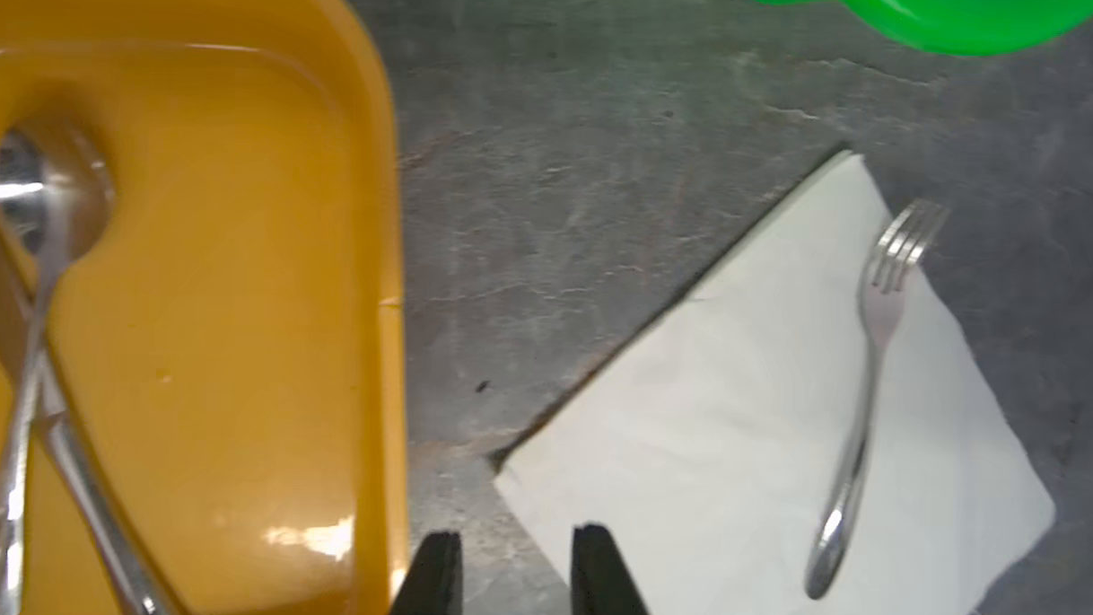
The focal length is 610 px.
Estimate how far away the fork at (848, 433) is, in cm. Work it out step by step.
Real span ~ 16.0 cm
Endpoints: (805, 580), (916, 203)
Apparent span = sqrt((916 - 805)**2 + (580 - 203)**2) = 393 px
Distance from the camera = focal length * real span / apparent span = 610 * 16.0 / 393 = 24.8 cm
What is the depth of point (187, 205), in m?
0.209
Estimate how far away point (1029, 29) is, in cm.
15.6
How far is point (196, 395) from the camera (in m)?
0.212
